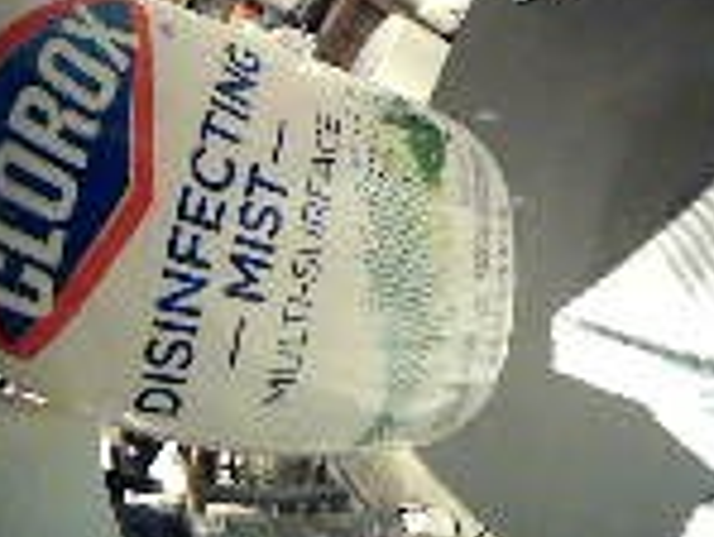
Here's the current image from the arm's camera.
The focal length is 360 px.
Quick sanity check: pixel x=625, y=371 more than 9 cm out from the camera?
Yes
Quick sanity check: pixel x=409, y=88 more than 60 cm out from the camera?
Yes
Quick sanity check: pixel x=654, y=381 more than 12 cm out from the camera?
Yes
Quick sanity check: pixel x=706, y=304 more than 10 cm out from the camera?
Yes
